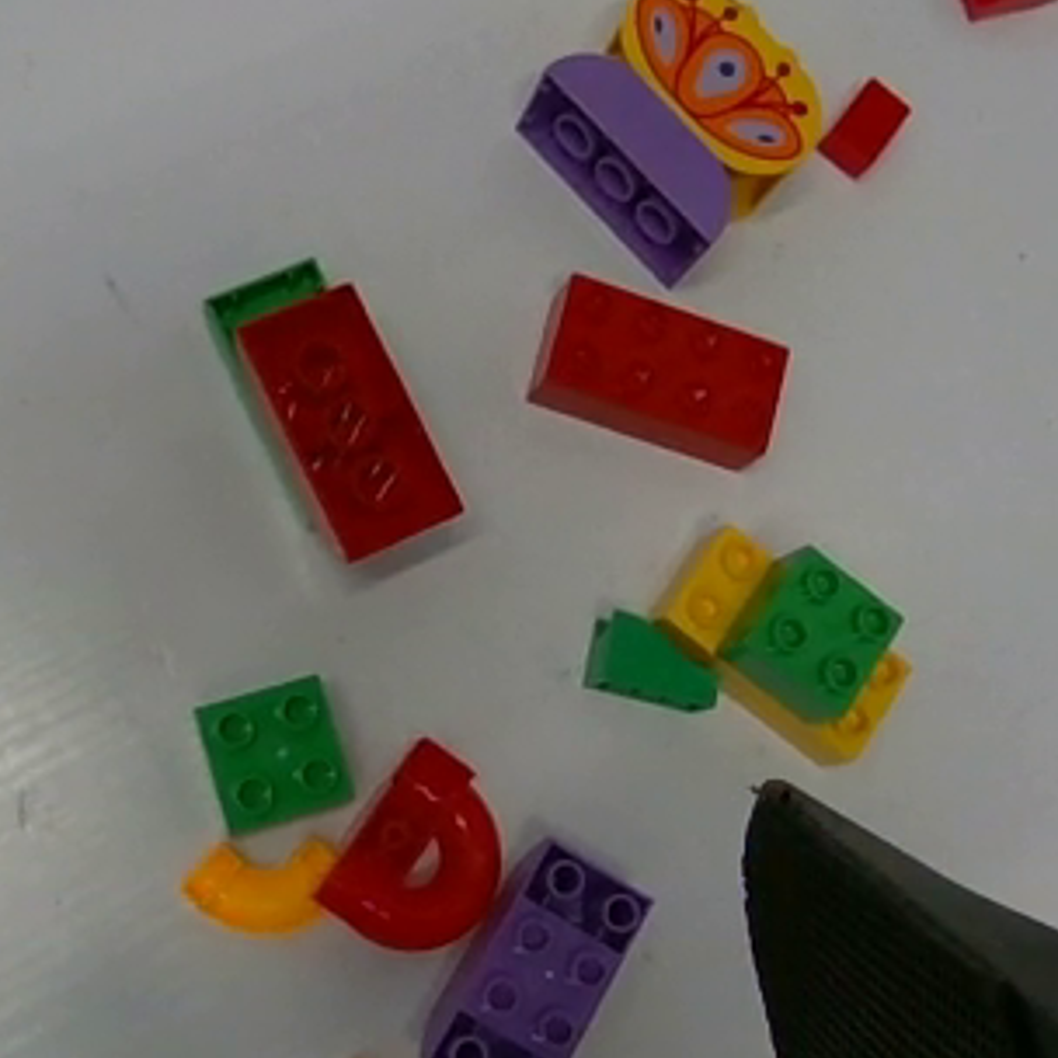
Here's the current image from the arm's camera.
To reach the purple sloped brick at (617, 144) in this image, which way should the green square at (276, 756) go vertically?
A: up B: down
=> A
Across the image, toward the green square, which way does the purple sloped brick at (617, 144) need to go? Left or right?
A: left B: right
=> A
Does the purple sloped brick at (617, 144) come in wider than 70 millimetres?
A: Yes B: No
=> B
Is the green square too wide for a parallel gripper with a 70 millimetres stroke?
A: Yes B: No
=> B
